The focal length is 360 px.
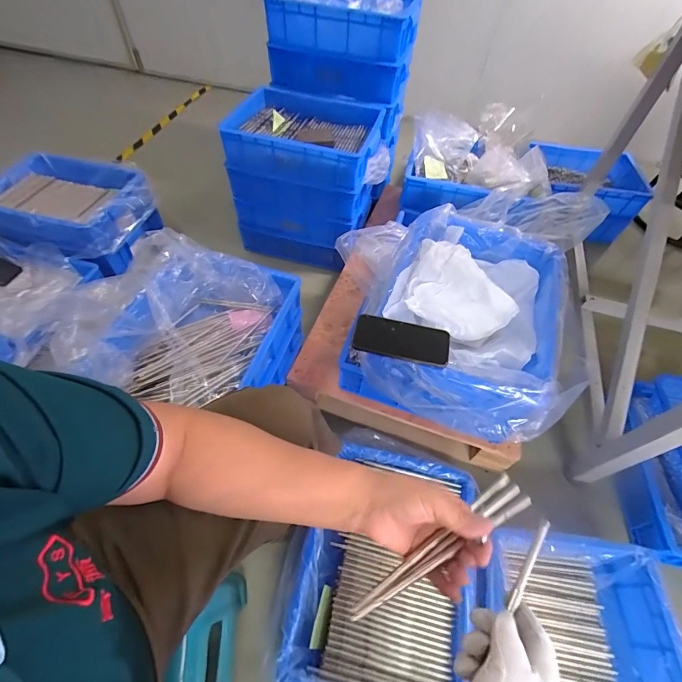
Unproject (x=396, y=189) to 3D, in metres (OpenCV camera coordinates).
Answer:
(0.209, -0.574, 1.370)

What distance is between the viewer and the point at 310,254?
1203mm

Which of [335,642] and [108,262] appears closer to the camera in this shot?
[335,642]

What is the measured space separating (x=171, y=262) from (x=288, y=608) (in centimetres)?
69.8

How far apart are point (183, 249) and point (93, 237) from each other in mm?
496

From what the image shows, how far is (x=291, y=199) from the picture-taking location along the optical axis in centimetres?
106.0

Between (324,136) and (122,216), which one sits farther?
(122,216)

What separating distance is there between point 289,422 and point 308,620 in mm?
442

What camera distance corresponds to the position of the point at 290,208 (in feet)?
3.56

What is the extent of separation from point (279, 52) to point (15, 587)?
1.25 metres

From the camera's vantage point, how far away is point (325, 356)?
90.4 centimetres

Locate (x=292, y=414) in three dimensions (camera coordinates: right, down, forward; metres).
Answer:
(-0.059, 0.089, 0.439)

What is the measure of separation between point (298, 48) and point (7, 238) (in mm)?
1083

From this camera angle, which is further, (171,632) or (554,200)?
(554,200)

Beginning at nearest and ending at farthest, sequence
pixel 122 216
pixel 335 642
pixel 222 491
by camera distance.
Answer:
pixel 222 491 < pixel 335 642 < pixel 122 216

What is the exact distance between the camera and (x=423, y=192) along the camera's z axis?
1.05 m

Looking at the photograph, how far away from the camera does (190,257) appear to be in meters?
0.76

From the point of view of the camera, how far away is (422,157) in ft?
3.49

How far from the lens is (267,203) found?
109.2 centimetres

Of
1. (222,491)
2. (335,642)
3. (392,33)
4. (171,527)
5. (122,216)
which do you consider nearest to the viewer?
(222,491)

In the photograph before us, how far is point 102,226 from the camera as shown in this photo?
111.2 cm

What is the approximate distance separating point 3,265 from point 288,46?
3.565 ft

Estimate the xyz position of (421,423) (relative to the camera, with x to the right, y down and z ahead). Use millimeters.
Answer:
(185, 190, 835)
